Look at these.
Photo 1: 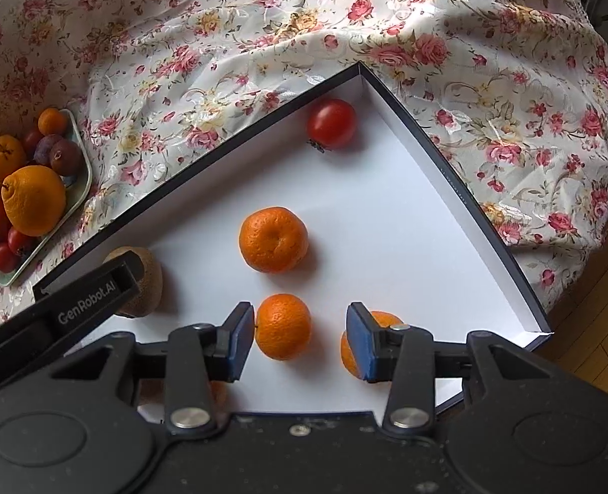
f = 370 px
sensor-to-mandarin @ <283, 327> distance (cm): 20.2
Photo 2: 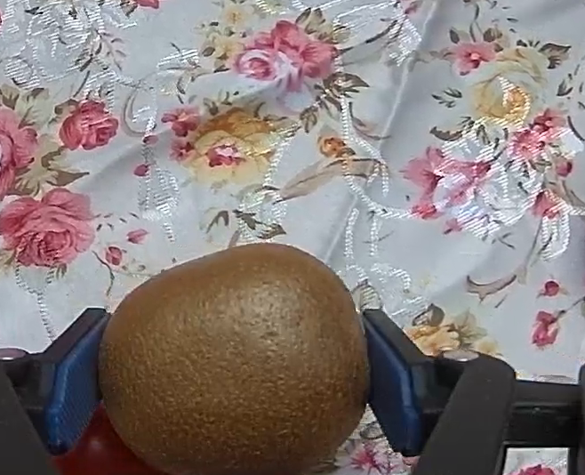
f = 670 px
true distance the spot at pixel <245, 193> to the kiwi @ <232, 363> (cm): 7.7
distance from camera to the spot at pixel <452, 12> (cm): 20.2
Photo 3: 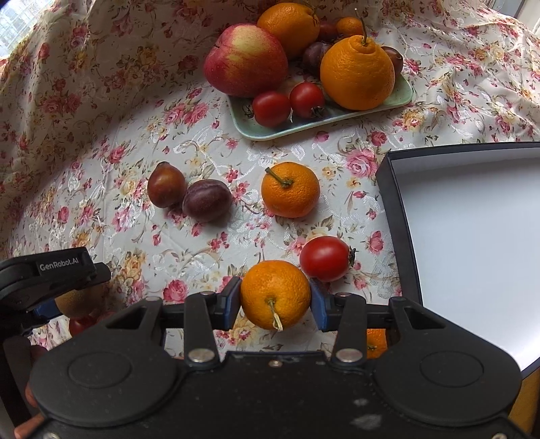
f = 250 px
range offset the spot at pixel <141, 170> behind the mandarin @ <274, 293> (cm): 11.4
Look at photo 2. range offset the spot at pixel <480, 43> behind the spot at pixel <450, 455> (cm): 12.5
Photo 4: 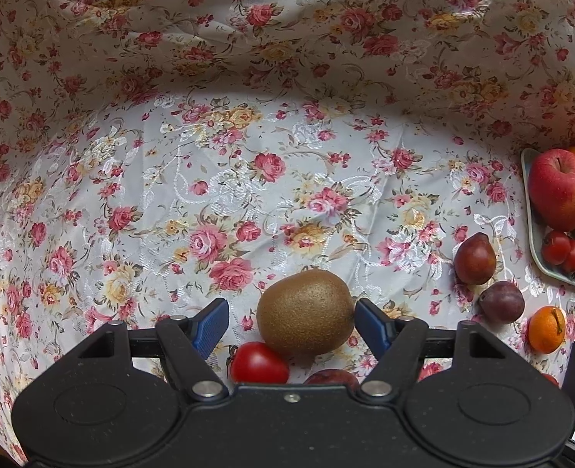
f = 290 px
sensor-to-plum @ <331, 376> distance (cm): 15.5
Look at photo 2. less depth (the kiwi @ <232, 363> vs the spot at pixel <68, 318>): kiwi @ <232, 363>
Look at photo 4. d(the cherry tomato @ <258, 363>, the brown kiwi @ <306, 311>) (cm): 4.4
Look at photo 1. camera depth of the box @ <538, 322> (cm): 18.6
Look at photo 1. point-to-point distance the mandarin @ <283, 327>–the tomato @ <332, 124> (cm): 13.4
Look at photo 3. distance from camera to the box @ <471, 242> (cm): 17.2
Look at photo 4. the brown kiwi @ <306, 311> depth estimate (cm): 14.8
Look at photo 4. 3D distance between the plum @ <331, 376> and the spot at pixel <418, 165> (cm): 18.2
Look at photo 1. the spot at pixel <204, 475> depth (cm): 4.6
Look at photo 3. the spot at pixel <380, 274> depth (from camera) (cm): 18.1
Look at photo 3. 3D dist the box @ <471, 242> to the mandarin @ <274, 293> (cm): 18.1
